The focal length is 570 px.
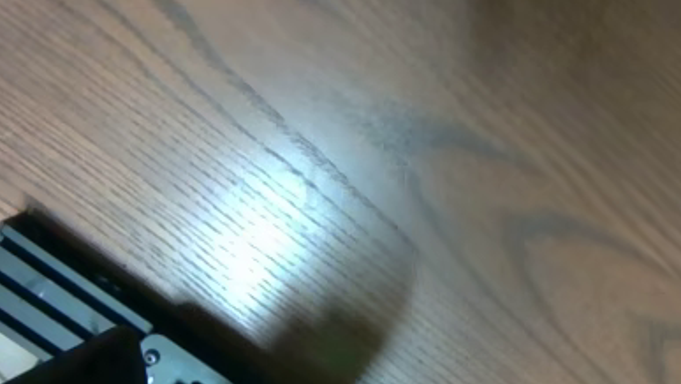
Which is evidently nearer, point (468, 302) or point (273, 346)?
point (468, 302)

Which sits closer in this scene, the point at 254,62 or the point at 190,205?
the point at 254,62

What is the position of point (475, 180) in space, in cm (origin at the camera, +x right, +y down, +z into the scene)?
(8.0, -0.7, 32.8)

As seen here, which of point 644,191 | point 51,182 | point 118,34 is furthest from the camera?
point 51,182

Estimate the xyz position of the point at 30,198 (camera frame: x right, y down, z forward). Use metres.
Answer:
(-0.184, 0.003, 0.369)

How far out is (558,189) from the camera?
32.2 centimetres

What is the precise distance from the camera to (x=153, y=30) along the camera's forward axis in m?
0.34

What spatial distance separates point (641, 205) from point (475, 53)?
5.22 inches

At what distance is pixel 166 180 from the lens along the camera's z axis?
1.164 ft

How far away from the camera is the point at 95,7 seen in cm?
33.7

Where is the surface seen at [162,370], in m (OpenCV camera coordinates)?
(-0.100, 0.102, 0.351)

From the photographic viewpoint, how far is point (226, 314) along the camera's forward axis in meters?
0.37

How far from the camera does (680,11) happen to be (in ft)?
0.95

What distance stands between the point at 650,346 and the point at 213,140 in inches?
11.51

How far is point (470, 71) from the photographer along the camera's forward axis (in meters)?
0.32

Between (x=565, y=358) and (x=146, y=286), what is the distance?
262 millimetres

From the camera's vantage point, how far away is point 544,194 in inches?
12.75

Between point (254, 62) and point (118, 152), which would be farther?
point (118, 152)

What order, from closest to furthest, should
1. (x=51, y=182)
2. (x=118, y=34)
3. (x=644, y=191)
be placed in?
(x=644, y=191)
(x=118, y=34)
(x=51, y=182)

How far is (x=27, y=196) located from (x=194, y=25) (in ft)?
0.48

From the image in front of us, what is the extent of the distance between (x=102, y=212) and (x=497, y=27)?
25.7cm

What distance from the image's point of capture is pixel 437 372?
1.176ft

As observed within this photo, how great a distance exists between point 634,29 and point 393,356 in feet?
0.79
